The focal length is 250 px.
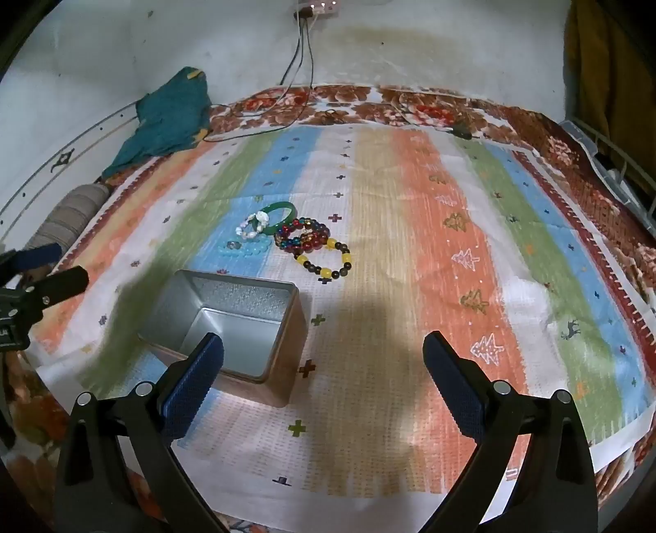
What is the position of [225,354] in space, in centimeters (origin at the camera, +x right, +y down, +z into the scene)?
(-10.6, 9.0, 23.7)

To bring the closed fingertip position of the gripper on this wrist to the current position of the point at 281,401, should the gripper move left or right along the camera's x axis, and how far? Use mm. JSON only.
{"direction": "left", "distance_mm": 40}

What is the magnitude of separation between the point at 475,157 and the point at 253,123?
726mm

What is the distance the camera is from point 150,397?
5.7 cm

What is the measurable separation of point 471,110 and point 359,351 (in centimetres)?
95.1

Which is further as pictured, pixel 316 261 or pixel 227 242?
pixel 227 242

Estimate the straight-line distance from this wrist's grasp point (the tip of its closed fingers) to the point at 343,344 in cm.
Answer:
11.9

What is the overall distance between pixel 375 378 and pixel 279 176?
1.376 feet

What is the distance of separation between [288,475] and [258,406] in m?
0.071

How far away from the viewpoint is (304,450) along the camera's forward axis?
0.165 metres

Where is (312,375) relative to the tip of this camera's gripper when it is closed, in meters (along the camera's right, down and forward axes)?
(-0.015, 0.063, 0.090)

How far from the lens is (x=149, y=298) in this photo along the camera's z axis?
0.945 ft

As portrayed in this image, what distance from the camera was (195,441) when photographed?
0.153 metres

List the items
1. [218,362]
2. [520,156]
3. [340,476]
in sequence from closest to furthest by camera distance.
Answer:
[218,362], [340,476], [520,156]

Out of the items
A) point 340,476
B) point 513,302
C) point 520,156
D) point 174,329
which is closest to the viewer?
point 340,476

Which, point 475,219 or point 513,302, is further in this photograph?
point 475,219

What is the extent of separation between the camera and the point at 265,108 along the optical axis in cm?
83.2

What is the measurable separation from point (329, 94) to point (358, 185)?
660 mm

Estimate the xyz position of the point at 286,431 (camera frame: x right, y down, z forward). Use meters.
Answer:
(-0.035, 0.138, 0.178)

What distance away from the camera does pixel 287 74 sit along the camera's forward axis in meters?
0.815

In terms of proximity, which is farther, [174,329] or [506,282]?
[506,282]

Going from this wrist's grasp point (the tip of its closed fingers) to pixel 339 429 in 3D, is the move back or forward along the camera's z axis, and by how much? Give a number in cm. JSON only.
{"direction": "forward", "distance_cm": 5.1}

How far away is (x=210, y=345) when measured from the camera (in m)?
0.094

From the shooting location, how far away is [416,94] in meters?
0.751

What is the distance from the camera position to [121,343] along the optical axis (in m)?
0.236

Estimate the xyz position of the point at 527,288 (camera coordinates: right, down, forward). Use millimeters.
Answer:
(269, 28, 261)

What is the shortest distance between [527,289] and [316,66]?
1038 mm
